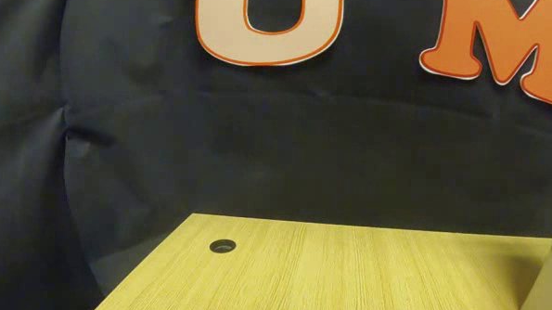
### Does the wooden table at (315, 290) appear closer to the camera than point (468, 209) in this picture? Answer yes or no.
yes

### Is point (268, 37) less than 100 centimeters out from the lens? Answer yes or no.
yes

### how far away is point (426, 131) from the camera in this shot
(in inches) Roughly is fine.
Looks like 19 inches.

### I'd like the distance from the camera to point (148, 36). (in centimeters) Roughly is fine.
It's roughly 49 centimeters from the lens.

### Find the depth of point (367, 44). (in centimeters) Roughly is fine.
Roughly 46 centimeters.

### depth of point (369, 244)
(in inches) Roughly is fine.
21 inches, roughly.

